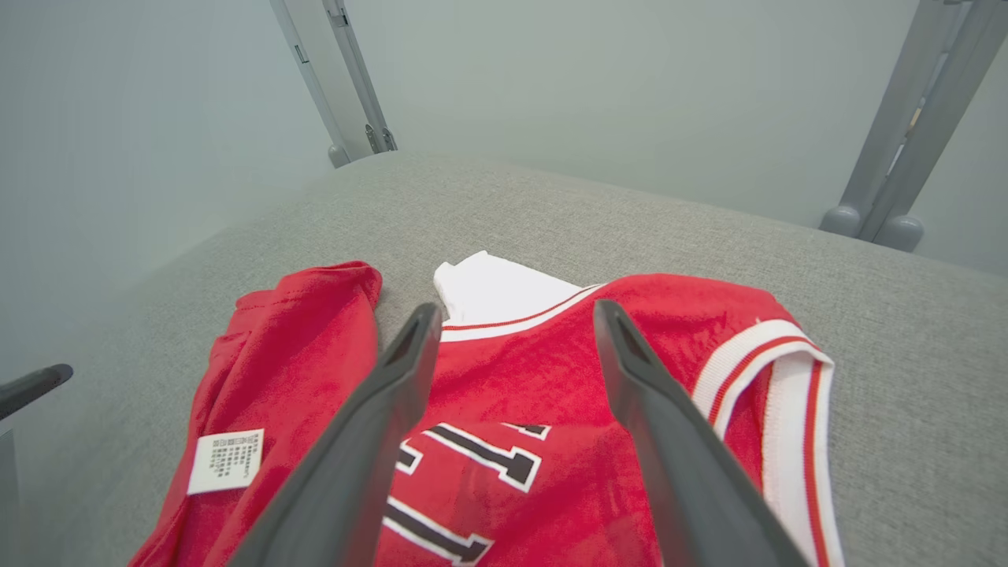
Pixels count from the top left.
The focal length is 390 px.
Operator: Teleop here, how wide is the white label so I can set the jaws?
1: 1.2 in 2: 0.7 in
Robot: 1
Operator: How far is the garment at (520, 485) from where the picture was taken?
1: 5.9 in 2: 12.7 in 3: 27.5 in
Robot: 1
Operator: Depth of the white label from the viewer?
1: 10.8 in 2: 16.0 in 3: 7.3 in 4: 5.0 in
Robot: 3
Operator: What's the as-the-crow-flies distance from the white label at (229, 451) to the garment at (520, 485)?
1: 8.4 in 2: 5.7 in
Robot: 2
